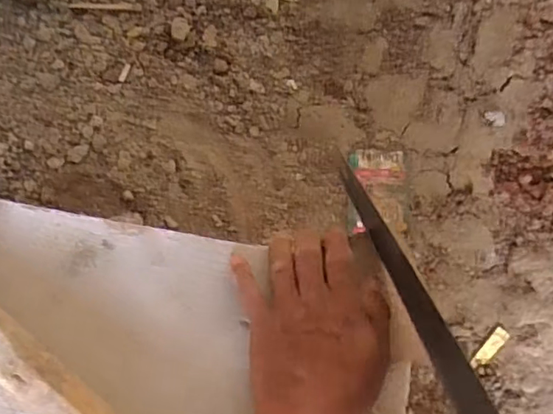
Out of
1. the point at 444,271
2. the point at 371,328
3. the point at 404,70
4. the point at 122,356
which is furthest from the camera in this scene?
the point at 404,70

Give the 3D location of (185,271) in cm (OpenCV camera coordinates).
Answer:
(-6.9, 4.9, 40.9)

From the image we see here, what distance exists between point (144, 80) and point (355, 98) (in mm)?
277

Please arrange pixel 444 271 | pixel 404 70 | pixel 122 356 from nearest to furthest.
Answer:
pixel 122 356, pixel 444 271, pixel 404 70

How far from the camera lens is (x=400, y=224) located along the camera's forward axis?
637mm

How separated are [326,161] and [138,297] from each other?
13.13 inches

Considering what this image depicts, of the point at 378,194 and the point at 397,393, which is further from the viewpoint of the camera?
the point at 378,194

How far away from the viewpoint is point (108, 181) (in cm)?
67.1

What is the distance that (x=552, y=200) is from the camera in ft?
1.992

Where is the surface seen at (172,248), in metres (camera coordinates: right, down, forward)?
(-0.080, 0.032, 0.415)

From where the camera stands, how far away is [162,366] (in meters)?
0.393

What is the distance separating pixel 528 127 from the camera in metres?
0.631

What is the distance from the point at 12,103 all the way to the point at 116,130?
137 mm

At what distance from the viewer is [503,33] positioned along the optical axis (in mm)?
647

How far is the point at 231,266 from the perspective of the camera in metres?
0.404

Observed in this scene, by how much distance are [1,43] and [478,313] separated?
2.272ft

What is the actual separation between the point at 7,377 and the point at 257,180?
373 mm

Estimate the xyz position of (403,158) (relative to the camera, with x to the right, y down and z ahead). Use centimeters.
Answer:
(15.6, -5.9, 66.4)

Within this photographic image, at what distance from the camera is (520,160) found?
24.55 inches

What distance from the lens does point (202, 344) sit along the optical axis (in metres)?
0.396

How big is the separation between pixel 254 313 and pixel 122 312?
0.101m

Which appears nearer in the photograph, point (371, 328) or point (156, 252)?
point (371, 328)

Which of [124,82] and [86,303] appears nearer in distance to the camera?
[86,303]
